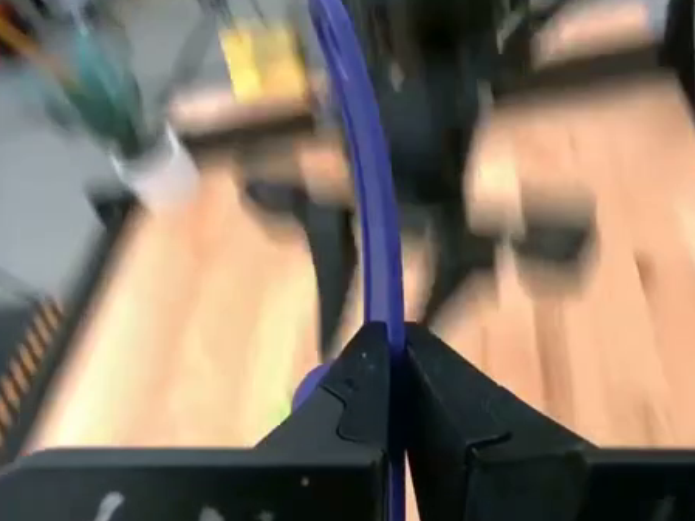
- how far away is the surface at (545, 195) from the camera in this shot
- Roughly 0.544 metres
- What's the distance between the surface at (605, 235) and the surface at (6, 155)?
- Roughly 3.522 metres
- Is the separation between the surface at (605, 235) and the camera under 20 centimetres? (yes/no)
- No
